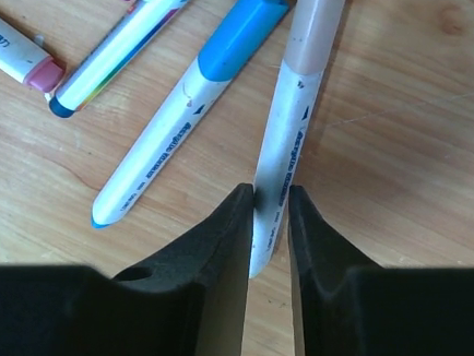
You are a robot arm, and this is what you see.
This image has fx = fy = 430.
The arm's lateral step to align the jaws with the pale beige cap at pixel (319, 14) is 0.6 inches to the right.
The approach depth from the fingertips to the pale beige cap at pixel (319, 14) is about 0.6 inches.
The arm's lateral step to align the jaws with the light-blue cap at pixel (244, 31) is 0.2 inches to the left.
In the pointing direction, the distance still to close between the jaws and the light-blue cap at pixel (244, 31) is 0.7 inches.
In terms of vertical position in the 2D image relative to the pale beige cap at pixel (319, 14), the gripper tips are further down.
